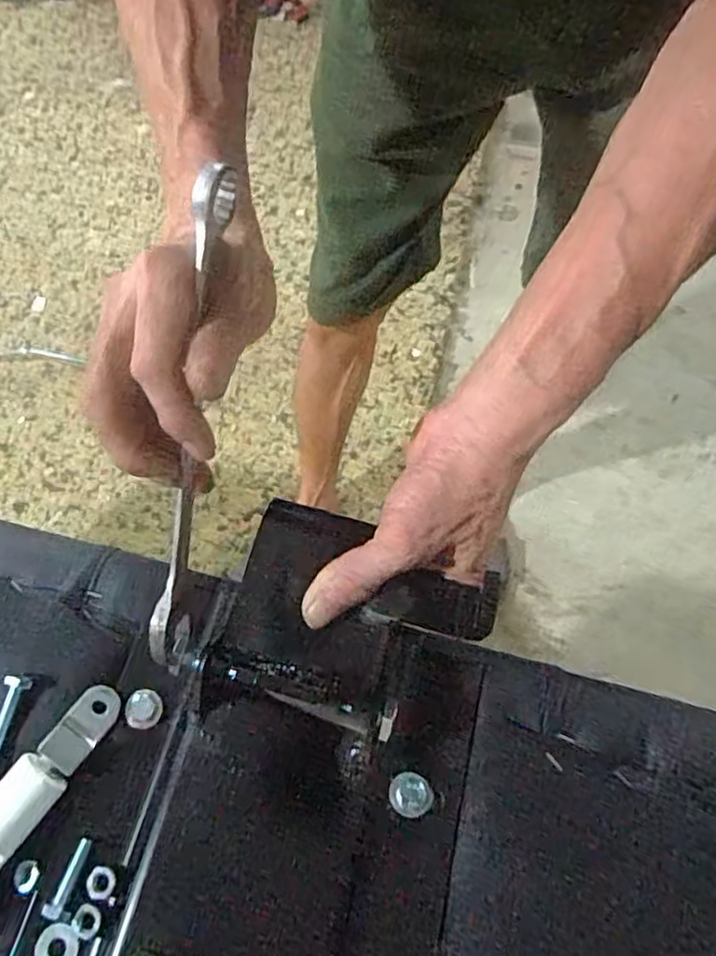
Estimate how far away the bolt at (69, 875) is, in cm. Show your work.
Endpoints: (91, 840), (47, 919)
Physical span ≈ 4.1 cm
Span in the image = √((91 - 47)² + (919 - 840)²) = 90 px
Focal length ≈ 650 px
Depth = focal length · physical span / span in the image = 650 · 4.1 / 90 = 29.6 cm
